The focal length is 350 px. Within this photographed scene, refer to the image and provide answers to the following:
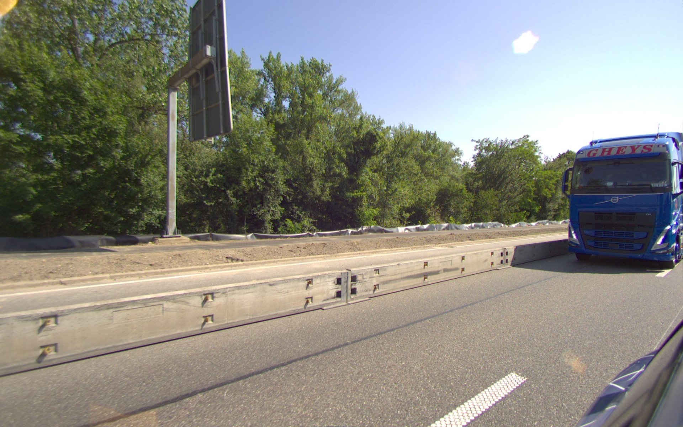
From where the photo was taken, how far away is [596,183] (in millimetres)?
11523

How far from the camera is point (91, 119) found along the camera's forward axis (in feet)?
40.7

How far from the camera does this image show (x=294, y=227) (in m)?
18.0

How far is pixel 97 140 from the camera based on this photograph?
41.6ft

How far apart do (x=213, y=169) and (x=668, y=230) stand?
1544 centimetres

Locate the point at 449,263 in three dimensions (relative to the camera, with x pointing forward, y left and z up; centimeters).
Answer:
(774, -247, -113)

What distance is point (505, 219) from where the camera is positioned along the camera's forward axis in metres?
36.4

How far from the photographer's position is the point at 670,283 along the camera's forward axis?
7699 mm

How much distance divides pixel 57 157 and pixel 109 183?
2.33 m

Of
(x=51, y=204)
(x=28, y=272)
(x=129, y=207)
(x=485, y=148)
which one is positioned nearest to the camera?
(x=28, y=272)

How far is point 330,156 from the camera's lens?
21.2 m

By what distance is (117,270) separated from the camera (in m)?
7.82

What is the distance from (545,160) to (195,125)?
150ft

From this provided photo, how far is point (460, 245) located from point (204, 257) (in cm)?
1097

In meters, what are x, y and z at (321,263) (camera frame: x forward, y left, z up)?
(10.07, 0.44, -1.48)

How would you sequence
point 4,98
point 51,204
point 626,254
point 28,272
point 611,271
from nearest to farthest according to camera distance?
point 28,272 < point 611,271 < point 626,254 < point 4,98 < point 51,204

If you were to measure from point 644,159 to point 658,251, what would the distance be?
8.13 ft

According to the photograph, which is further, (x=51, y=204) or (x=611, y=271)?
(x=51, y=204)

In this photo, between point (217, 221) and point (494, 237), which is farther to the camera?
point (494, 237)

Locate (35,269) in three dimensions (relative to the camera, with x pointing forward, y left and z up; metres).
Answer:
(7.25, 6.20, -1.19)

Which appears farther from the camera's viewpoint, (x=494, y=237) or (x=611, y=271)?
(x=494, y=237)

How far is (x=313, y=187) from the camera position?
19.2 meters

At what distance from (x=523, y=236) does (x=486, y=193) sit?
13891mm
